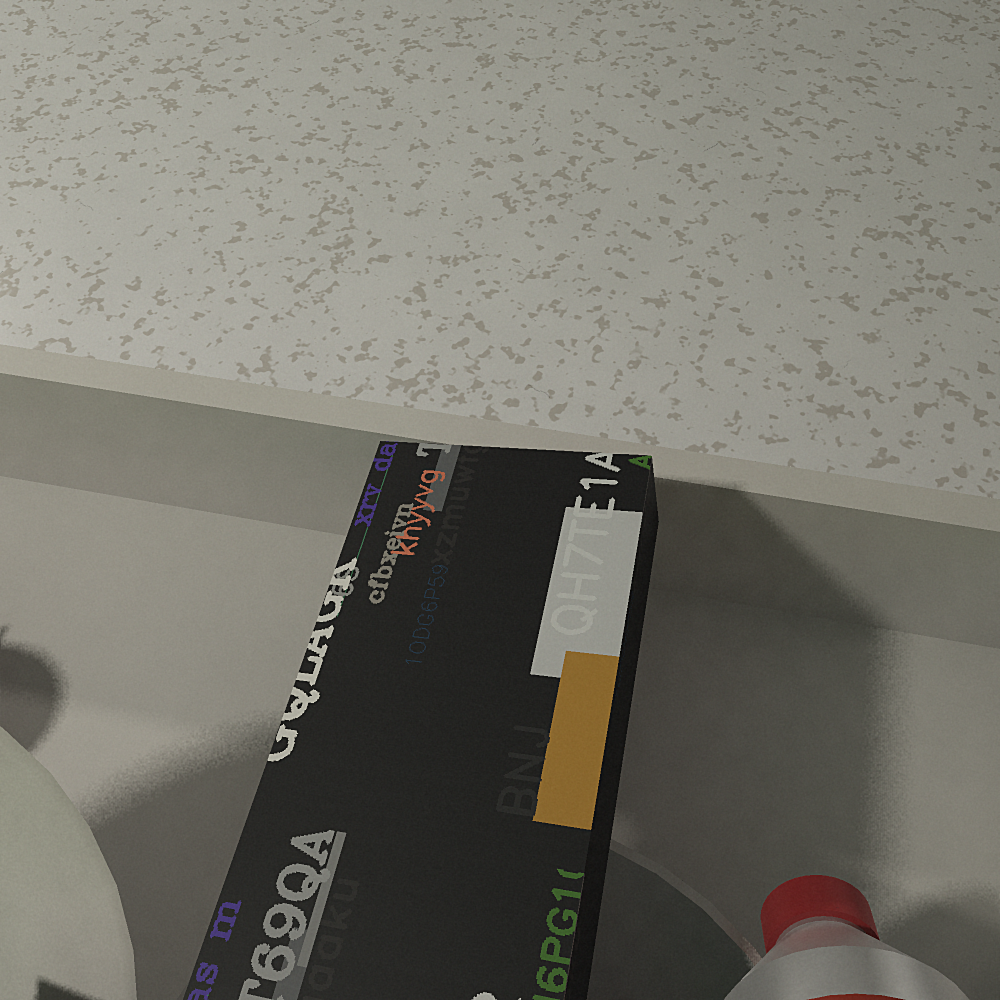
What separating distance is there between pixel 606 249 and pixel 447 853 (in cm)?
36.3

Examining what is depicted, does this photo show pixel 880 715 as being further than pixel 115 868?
Yes

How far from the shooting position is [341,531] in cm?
42.0

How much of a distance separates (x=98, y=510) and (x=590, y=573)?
0.793 feet

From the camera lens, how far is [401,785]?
0.27m

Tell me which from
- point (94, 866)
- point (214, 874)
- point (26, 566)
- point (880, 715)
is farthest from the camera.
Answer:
point (26, 566)

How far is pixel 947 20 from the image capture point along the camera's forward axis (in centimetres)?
66.5

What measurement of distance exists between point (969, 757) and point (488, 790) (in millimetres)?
202

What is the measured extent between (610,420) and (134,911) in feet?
0.90

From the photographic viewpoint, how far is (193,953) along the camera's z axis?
32.6cm

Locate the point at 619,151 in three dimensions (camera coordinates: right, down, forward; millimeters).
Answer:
(69, -201, 582)

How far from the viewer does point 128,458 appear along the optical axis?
0.41 m

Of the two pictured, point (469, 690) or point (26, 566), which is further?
point (26, 566)

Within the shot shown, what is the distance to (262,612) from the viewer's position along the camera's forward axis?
15.75 inches

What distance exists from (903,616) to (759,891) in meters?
0.12

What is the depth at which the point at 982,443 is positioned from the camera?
0.45 metres

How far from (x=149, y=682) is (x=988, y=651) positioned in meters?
0.32

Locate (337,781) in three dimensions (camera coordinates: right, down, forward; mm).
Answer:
(-43, 75, 269)

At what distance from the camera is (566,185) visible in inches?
22.21

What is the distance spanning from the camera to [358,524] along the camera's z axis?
318mm

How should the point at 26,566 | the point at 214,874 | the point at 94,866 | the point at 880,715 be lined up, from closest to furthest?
1. the point at 94,866
2. the point at 214,874
3. the point at 880,715
4. the point at 26,566

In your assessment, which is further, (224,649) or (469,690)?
(224,649)

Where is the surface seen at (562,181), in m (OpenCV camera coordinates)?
(0.035, -0.179, 0.566)
